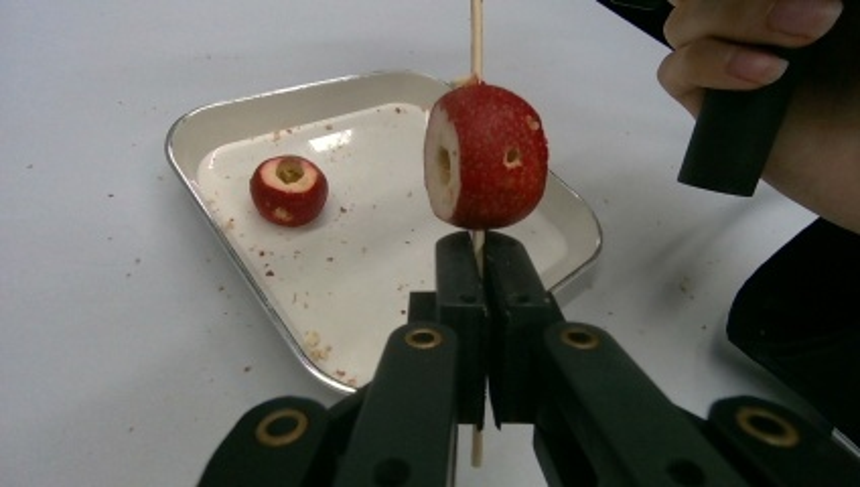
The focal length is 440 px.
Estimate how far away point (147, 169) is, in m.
0.18
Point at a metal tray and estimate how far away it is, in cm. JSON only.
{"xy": [333, 270], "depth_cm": 17.0}
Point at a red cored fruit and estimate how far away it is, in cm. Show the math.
Position in the image: (289, 179)
Edge pixels: (254, 173), (321, 207)
Apparent size = sqrt((321 - 254)^2 + (207 - 173)^2) = 75 px
Real size ≈ 2.8 cm
Depth = focal length * real size / apparent size = 440 * 2.8 / 75 = 16.4 cm
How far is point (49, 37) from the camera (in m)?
0.22
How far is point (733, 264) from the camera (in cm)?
24.2
